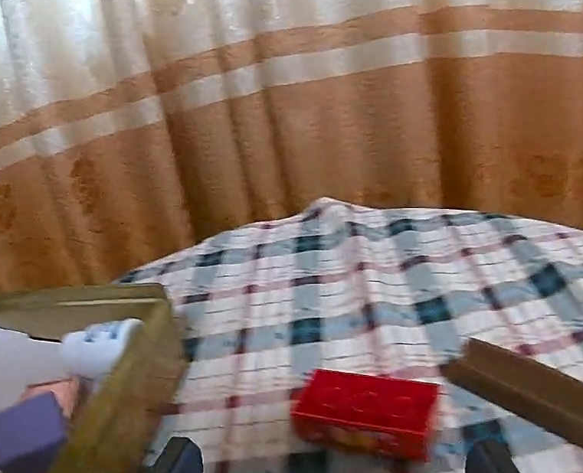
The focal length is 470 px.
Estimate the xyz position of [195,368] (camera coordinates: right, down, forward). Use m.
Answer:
(-0.060, 0.080, 0.279)

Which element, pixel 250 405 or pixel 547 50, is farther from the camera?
pixel 547 50

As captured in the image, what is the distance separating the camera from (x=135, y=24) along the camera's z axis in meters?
0.514

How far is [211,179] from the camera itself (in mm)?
599

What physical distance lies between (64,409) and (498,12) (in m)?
0.649

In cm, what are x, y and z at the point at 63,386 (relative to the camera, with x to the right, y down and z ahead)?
(-13.5, 8.2, 24.2)

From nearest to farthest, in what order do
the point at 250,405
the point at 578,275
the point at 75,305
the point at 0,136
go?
the point at 250,405, the point at 578,275, the point at 75,305, the point at 0,136

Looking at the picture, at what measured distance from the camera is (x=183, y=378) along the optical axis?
0.273 m

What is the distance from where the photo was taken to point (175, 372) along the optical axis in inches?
10.40

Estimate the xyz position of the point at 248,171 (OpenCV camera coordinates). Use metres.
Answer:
(-0.054, -0.083, 0.587)

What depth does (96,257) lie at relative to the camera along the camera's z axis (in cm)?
61.4

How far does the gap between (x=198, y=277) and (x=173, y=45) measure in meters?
0.325

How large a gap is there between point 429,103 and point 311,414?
0.417m

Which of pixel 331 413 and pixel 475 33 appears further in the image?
pixel 475 33

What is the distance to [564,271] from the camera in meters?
0.269

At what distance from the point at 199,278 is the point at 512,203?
481 millimetres

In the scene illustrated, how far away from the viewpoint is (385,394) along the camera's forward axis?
0.647ft

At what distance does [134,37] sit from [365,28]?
27.1 cm

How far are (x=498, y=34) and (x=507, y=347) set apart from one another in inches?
19.46

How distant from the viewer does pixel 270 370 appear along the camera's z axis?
0.863ft

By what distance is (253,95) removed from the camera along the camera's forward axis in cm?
54.4

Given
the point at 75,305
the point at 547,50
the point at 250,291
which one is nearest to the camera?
the point at 75,305

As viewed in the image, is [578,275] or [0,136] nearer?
[578,275]
